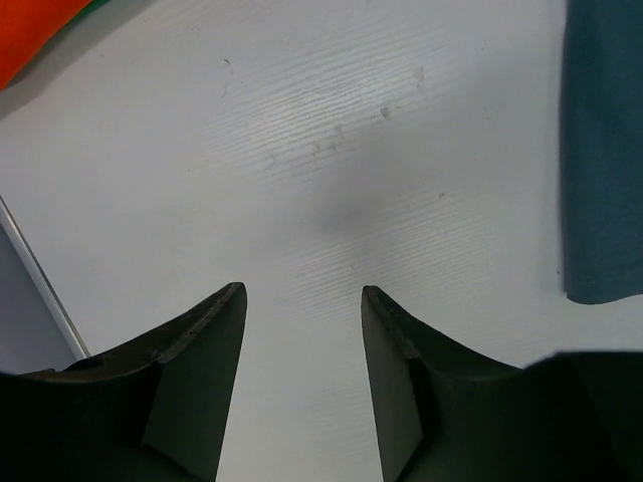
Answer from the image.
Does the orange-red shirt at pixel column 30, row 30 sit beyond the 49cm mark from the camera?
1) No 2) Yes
1
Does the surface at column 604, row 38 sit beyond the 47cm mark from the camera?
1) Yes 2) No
2
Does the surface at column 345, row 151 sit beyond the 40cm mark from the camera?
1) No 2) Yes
1
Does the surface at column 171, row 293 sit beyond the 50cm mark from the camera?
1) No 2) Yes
1
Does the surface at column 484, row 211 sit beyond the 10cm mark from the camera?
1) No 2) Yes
2
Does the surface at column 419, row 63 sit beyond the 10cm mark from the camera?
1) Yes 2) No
1
